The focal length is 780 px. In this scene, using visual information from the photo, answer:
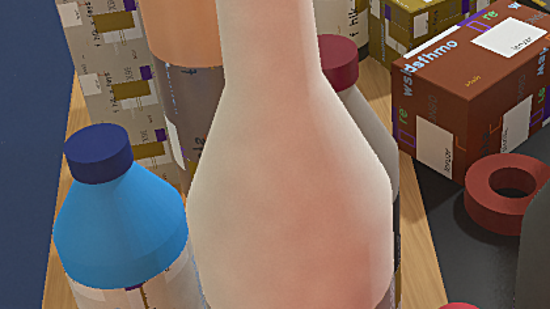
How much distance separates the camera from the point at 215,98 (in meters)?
0.45

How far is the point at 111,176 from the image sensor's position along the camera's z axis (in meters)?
0.37

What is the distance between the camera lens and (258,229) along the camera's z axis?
257 millimetres

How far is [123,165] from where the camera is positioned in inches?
14.57

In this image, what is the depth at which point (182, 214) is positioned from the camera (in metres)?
0.40

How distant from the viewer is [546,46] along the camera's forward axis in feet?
1.79

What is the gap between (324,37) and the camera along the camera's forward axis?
1.165 feet
